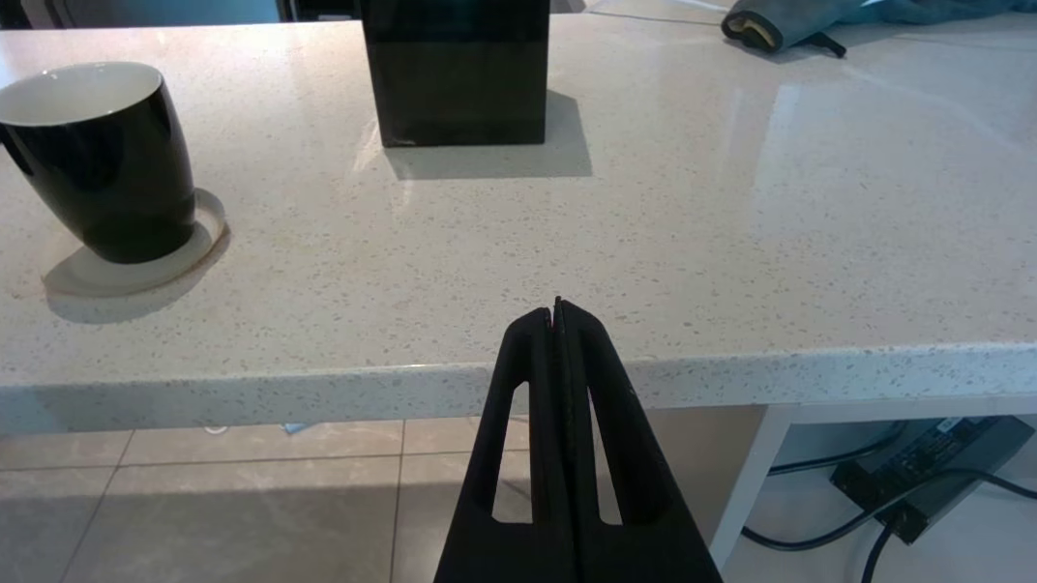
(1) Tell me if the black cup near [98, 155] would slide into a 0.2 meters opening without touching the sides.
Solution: yes
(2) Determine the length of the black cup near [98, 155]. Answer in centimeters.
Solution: Best guess, 11.8 centimeters.
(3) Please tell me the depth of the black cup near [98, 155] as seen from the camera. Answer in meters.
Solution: Roughly 0.322 meters from the viewpoint.
